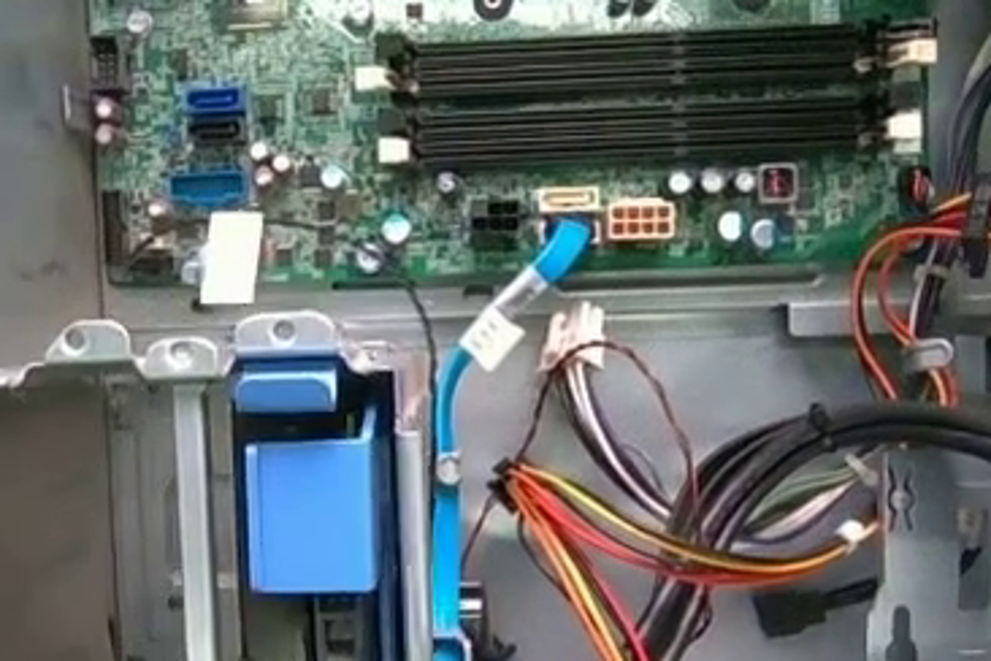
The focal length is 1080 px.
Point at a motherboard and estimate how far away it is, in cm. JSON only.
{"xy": [423, 1], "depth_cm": 31.5}
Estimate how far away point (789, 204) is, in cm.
31.1
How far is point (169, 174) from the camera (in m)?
0.32
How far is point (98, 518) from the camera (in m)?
0.33
